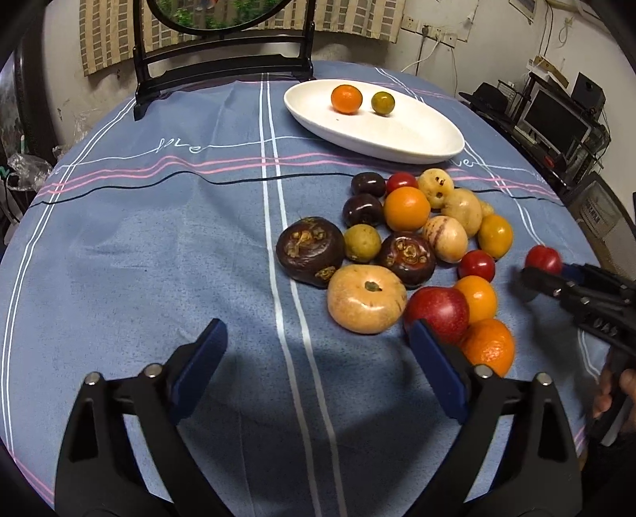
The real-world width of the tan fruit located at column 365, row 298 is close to 4.6 cm.
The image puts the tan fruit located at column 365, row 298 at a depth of 12.6 cm.
